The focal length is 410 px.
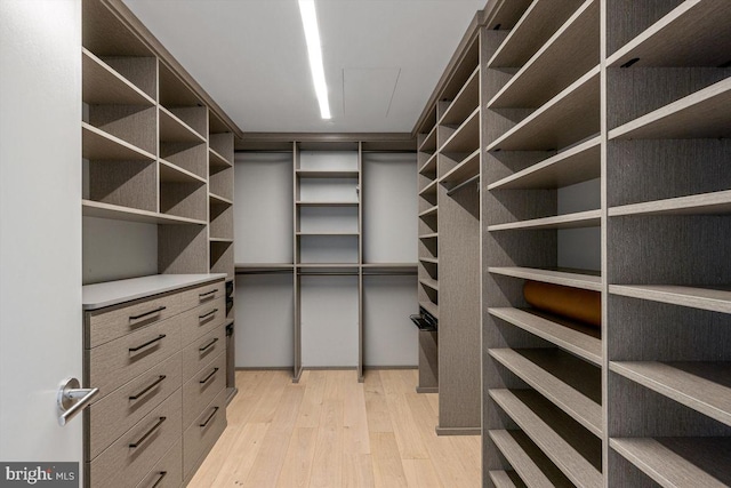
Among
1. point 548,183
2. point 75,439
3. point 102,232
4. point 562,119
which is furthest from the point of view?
point 102,232

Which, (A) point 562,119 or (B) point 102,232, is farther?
(B) point 102,232

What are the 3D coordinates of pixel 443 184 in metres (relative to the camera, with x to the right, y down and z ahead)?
(0.52, -0.39, 2.69)

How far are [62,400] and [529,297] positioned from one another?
154cm

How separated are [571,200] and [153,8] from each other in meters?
1.91

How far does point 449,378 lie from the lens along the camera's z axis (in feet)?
8.31

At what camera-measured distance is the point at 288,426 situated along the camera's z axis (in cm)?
265

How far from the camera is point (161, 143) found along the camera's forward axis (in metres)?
2.74

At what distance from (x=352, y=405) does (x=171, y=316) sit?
5.48ft

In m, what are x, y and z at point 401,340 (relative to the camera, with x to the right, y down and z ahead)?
(0.35, 0.92, 3.90)

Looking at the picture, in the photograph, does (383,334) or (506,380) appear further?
(383,334)

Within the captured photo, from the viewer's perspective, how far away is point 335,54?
2066mm

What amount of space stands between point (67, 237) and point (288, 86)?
1.96 m

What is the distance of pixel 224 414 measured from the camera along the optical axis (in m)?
2.62

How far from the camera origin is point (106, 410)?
4.37 feet

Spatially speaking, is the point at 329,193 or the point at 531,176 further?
the point at 329,193

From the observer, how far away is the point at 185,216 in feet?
8.96

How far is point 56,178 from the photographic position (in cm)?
72

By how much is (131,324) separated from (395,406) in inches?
81.7

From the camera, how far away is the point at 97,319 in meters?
1.28

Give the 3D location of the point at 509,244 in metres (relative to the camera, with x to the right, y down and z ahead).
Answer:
(0.64, 0.00, 1.78)

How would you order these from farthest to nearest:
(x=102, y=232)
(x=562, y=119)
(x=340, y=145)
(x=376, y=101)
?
1. (x=340, y=145)
2. (x=376, y=101)
3. (x=102, y=232)
4. (x=562, y=119)

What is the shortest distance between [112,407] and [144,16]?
1578 mm
